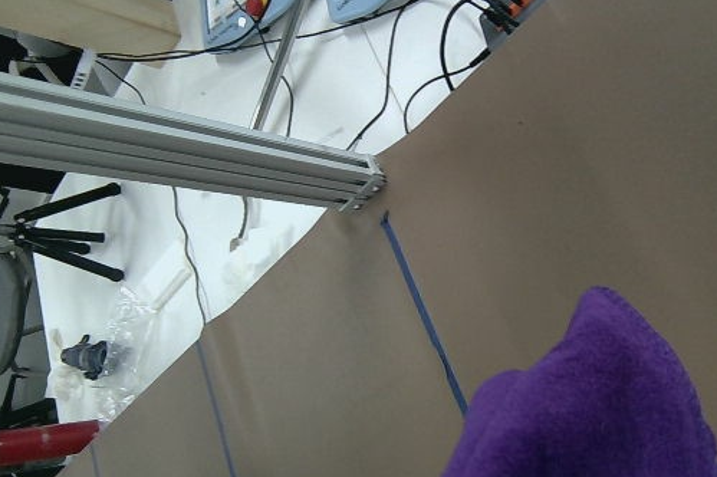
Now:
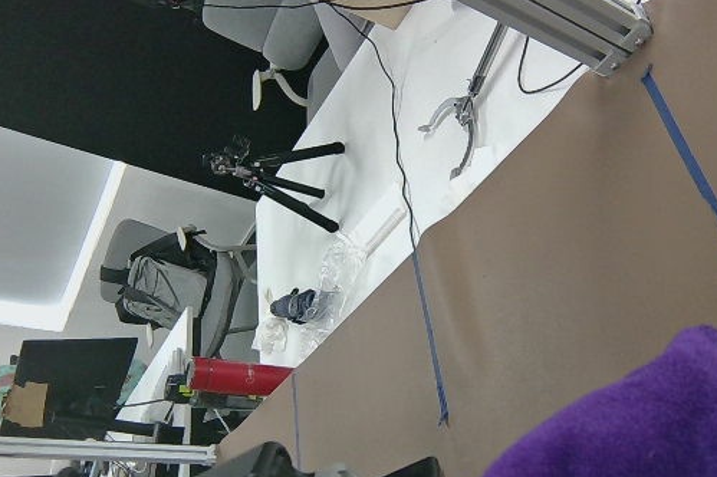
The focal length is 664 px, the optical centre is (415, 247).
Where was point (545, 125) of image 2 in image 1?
[305, 242]
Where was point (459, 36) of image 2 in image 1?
[227, 93]
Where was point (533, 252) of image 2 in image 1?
[304, 364]
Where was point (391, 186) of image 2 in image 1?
[173, 242]
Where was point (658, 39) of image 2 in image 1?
[392, 187]
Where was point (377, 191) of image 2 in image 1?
[160, 244]
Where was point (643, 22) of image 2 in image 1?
[376, 175]
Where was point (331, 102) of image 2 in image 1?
hidden
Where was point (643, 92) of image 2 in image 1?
[382, 235]
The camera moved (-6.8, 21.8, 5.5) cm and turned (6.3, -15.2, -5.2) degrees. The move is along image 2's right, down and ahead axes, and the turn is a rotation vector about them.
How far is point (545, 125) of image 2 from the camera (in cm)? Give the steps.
In image 1: (305, 242)
Lens distortion: small
Corrected for the turn = (305, 242) rotated by (-6.3, 15.2, 5.2) degrees = (480, 313)
Parallax in y = 313 - 125 = 188 px
Pixels from centre = 313 - 247 = 66 px
Depth = (focal length * move down - pixels from centre * move ahead) / parallax = (664 * 21.8 - 66 * 5.5) / 188 = (14475.2 - 363) / 188 = 14112.2 / 188 = 75.1 cm
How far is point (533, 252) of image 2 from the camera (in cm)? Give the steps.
In image 1: (304, 364)
Lens distortion: small
Corrected for the turn = (304, 364) rotated by (-6.3, 15.2, 5.2) degrees = (467, 437)
Parallax in y = 437 - 252 = 185 px
Pixels from centre = 437 - 247 = 190 px
Depth = (focal length * move down - pixels from centre * move ahead) / parallax = (664 * 21.8 - 190 * 5.5) / 185 = (14475.2 - 1045) / 185 = 13430.2 / 185 = 72.6 cm
